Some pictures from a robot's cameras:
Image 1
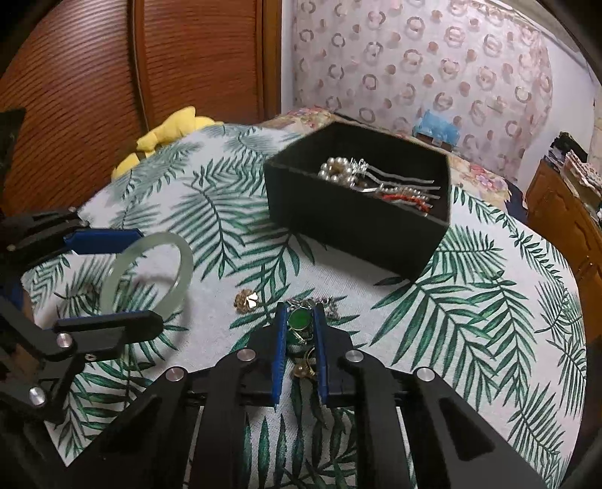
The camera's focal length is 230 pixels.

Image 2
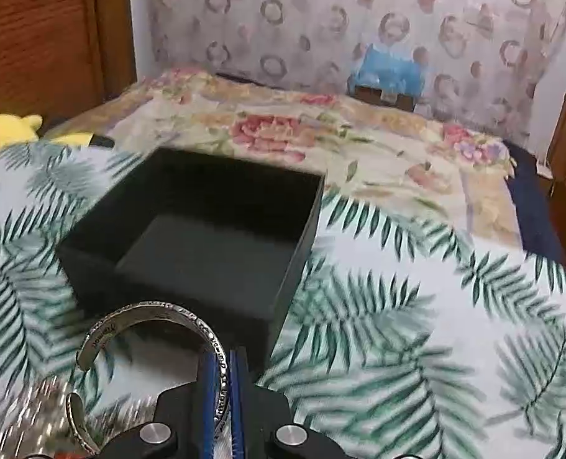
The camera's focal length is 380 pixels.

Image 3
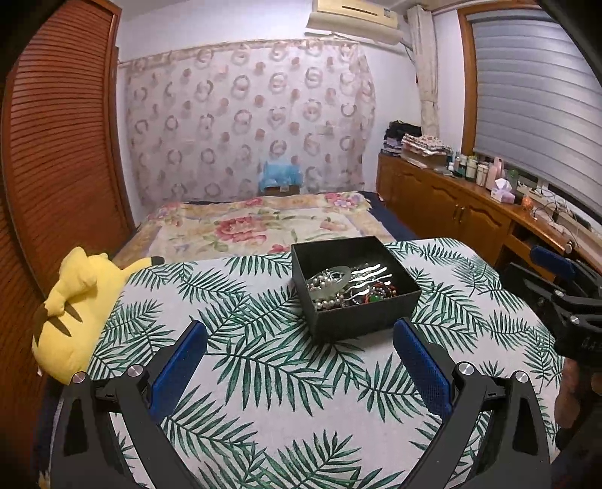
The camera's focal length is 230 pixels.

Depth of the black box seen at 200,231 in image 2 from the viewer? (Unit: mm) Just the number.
290
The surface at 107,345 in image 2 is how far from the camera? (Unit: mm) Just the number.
204
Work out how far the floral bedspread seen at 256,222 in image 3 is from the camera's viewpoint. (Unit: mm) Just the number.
1182
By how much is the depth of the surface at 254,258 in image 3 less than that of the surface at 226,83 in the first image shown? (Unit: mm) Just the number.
491
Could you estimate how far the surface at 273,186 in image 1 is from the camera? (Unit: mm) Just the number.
162
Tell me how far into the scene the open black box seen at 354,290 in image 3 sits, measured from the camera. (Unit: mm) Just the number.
283
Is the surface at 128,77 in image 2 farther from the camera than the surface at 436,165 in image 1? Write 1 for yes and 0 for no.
1
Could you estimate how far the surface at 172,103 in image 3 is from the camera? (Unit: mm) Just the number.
1461
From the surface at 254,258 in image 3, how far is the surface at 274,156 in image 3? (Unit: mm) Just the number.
1823
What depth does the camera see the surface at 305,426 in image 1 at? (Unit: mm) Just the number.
97
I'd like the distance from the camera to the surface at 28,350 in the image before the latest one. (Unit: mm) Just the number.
193
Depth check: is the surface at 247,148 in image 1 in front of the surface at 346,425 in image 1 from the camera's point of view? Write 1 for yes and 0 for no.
0
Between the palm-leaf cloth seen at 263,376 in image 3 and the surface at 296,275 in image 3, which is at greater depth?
surface at 296,275 in image 3
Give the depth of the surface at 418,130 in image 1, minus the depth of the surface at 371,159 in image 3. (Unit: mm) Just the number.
-606
